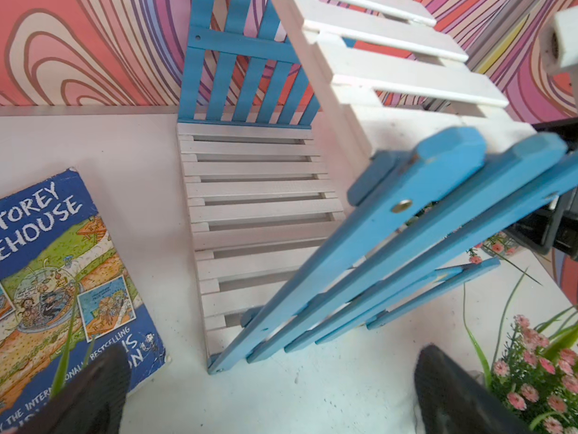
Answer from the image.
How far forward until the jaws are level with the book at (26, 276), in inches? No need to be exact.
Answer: The book at (26, 276) is 5 in ahead.
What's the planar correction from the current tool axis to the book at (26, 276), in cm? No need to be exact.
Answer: You'd move 20 cm left and 9 cm down.
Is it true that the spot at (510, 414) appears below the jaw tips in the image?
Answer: Yes.
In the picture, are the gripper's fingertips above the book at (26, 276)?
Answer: No.
